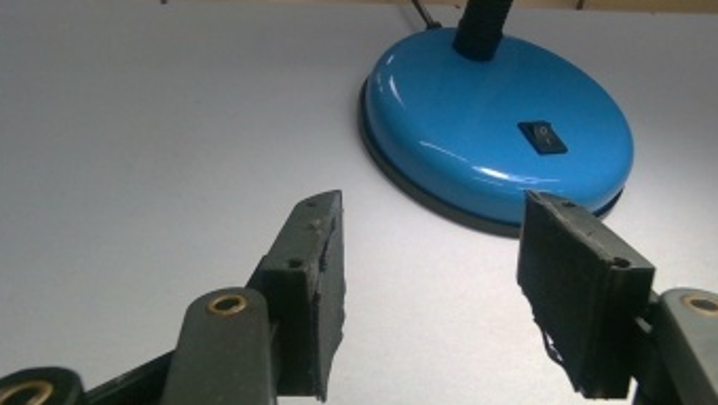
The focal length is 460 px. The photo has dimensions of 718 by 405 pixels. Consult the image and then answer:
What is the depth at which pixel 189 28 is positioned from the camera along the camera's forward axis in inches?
10.76

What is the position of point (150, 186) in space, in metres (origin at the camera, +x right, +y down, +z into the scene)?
(-0.083, -0.006, 0.189)

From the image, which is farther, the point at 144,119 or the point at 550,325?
the point at 144,119

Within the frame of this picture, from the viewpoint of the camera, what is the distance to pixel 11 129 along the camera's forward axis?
0.657 ft

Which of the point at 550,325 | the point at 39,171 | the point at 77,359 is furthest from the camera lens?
the point at 39,171

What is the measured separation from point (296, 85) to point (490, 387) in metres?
0.178

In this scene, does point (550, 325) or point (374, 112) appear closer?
point (550, 325)

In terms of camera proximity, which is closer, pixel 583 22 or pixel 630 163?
pixel 630 163

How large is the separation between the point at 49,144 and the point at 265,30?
13.7cm

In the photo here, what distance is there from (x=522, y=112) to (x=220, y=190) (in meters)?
0.144

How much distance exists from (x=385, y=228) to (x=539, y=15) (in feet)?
0.859

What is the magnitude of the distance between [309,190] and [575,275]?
137 mm

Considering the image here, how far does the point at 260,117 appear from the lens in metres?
0.229

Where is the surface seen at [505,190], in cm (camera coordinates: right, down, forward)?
(6.1, -0.5, 18.8)

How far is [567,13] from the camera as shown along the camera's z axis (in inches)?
14.39

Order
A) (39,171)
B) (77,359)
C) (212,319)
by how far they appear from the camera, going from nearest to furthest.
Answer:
(212,319)
(77,359)
(39,171)

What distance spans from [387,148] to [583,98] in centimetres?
11.3

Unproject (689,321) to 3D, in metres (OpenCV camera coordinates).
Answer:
(0.046, 0.016, 0.060)

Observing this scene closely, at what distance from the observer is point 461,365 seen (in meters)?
0.154

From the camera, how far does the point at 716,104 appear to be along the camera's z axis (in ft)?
1.010

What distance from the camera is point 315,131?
8.95 inches

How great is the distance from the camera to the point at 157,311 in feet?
0.506

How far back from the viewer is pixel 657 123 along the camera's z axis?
28.0 centimetres
